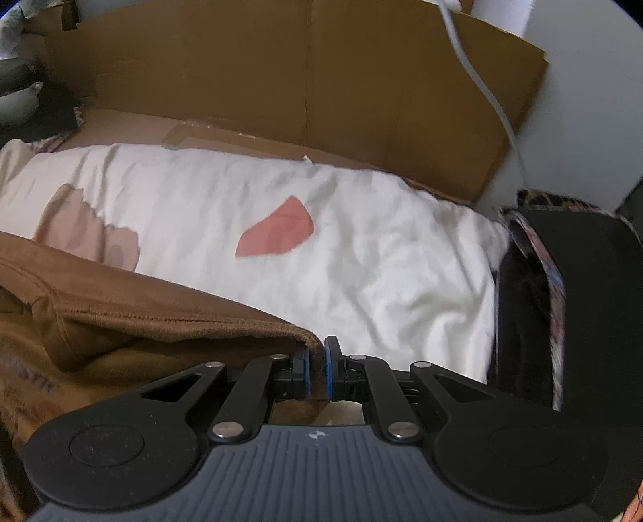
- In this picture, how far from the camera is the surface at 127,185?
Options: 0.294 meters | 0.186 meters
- 0.294 meters
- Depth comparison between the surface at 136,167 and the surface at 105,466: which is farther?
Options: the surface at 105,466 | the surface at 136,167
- the surface at 136,167
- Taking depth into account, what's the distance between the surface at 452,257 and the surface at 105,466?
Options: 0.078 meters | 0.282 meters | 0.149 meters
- 0.282 meters
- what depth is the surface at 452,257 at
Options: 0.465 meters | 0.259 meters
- 0.259 meters
